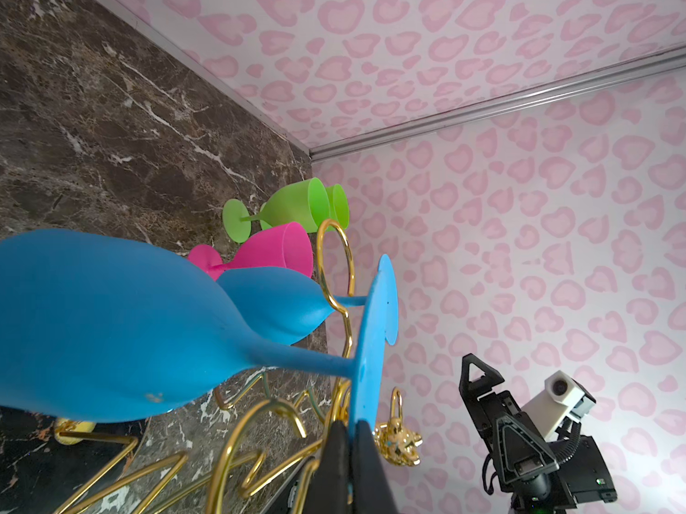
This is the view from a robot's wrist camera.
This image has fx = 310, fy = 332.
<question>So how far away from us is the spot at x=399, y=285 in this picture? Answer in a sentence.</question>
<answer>Measured from the camera, the spot at x=399, y=285 is 89.0 cm away.</answer>
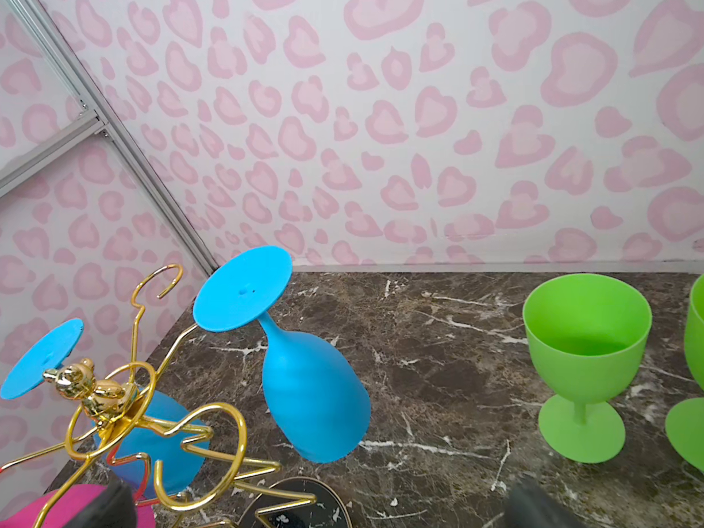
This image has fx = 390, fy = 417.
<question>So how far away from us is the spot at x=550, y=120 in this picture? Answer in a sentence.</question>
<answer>Measured from the camera, the spot at x=550, y=120 is 49.7 cm away.</answer>
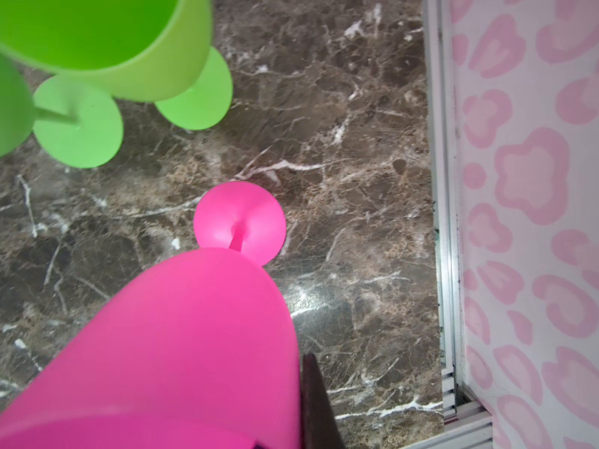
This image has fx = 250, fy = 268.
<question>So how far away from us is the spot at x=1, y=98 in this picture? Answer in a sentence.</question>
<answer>Measured from the camera, the spot at x=1, y=98 is 12.2 cm away.</answer>
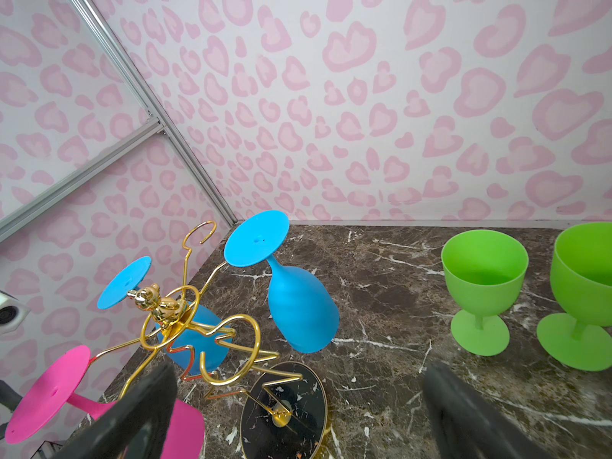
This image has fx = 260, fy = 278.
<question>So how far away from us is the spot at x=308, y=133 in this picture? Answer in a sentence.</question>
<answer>Measured from the camera, the spot at x=308, y=133 is 61.7 cm away.</answer>
